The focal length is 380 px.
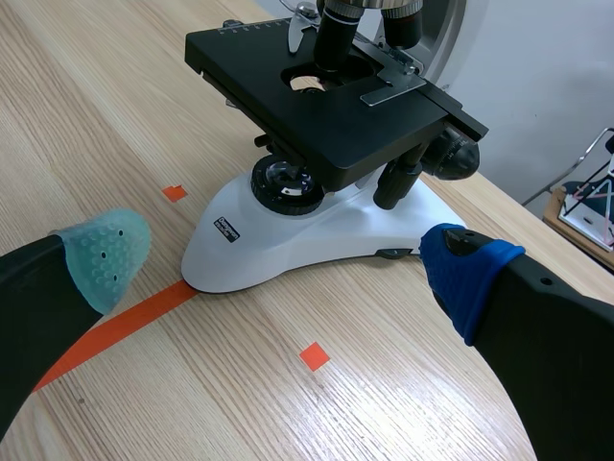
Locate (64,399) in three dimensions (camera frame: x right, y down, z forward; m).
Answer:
(-0.170, 0.117, 0.253)

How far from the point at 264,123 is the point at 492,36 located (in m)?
1.240

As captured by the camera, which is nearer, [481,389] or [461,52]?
[461,52]

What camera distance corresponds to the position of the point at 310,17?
0.930 feet

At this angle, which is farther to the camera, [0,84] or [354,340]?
[0,84]

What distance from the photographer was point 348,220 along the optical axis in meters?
0.345

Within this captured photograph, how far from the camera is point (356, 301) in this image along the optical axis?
368 mm

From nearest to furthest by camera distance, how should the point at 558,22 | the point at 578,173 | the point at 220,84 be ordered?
the point at 220,84 < the point at 558,22 < the point at 578,173

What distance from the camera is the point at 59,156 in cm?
37.6

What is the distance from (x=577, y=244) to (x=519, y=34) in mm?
658

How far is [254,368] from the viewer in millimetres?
301

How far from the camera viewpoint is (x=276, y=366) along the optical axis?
1.007 feet

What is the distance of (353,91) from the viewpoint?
0.779 ft

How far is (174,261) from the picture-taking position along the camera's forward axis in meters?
0.339

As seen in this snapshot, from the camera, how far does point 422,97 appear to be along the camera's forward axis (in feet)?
0.848

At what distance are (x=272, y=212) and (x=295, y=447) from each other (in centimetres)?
17.8

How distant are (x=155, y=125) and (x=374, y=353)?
352 millimetres

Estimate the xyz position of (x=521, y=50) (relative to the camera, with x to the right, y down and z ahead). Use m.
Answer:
(0.655, -0.560, 1.164)

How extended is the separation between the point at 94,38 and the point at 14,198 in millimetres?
297

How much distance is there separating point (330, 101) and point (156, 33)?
1.554 ft

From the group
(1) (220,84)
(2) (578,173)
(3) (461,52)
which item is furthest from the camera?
(2) (578,173)

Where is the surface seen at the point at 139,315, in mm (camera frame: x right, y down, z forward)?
(-140, 70, 301)

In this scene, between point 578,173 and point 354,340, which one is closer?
point 354,340
